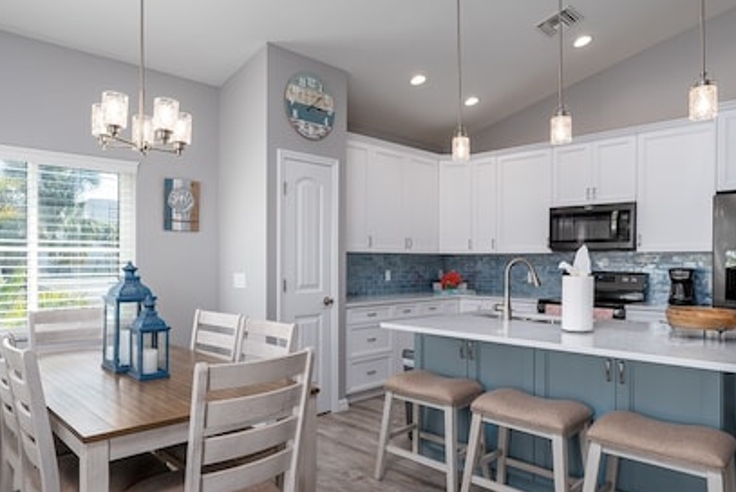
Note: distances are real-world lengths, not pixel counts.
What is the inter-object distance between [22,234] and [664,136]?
4966 mm

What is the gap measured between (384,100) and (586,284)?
313 cm

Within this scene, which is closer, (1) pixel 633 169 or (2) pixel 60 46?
(2) pixel 60 46

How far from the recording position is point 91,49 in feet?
11.0

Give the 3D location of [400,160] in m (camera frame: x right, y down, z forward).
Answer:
(0.30, -0.85, 5.02)

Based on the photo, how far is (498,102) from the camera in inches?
214

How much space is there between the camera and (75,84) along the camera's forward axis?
10.9 feet

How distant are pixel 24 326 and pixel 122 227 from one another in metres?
0.95

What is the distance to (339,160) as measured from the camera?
14.0ft

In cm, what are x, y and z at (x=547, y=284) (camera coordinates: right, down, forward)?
(181, 41, 527)

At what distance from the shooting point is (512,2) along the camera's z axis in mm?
3898

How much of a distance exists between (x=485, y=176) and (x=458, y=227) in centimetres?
59

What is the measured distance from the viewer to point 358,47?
13.3 ft

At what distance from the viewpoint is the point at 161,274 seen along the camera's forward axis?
3.71 m

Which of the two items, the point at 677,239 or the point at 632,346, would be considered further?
the point at 677,239

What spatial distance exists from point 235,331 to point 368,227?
2319 mm

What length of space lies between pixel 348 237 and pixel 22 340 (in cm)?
262

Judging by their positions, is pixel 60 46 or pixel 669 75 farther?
pixel 669 75

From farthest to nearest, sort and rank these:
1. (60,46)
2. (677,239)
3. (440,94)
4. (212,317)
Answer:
1. (440,94)
2. (677,239)
3. (60,46)
4. (212,317)

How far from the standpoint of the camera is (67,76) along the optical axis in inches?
129

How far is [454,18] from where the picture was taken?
3.94 meters

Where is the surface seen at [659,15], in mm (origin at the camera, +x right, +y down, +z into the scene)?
(2413, -1926, 4461)

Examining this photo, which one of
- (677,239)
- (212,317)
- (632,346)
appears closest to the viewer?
(632,346)
